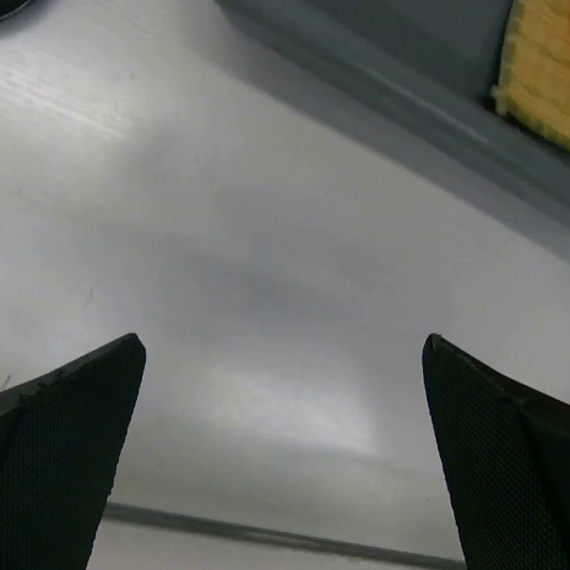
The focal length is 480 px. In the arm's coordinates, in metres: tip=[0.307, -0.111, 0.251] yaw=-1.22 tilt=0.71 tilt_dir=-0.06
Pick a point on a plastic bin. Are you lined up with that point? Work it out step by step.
Plastic bin: at (414, 52)
Where the gripper would land, going straight down: (191, 238)
Error right in the picture: about 0.176 m
Error up in the picture: about 0.141 m
Picture right, in the arm's axes = (cos(yaw), sin(yaw)) = (cos(-1.22), sin(-1.22)) = (0.344, -0.939)
Picture up, in the arm's axes = (-sin(yaw), cos(yaw)) = (0.939, 0.344)
Move = error right * picture right + error up * picture up = 0.176 * (0.344, -0.939) + 0.141 * (0.939, 0.344) = (0.193, -0.117) m
Target = tip + move = (0.307, -0.111) + (0.193, -0.117) = (0.500, -0.228) m
Distance to move = sqrt(0.193^2 + (-0.117)^2) = 0.226 m
Lined up (within 0.02 m)? 0.226 >= 0.02, so no
